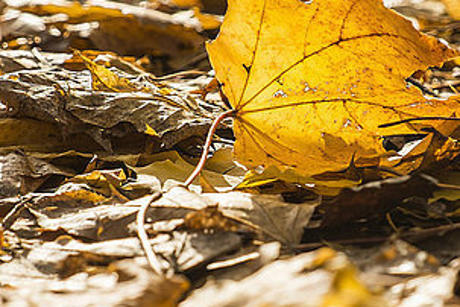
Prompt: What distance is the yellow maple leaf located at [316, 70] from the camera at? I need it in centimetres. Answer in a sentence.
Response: The distance between the lens and the yellow maple leaf located at [316, 70] is 56.0 centimetres.

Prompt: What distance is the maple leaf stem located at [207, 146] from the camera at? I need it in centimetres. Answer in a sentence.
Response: The distance between the lens and the maple leaf stem located at [207, 146] is 57.4 centimetres.

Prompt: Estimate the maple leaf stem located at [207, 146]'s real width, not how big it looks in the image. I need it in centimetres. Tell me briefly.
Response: The maple leaf stem located at [207, 146] measures 0.2 centimetres across.

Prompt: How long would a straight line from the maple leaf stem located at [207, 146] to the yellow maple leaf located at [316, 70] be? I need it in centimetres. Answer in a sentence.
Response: The Euclidean distance from the maple leaf stem located at [207, 146] to the yellow maple leaf located at [316, 70] measures 5.4 centimetres.

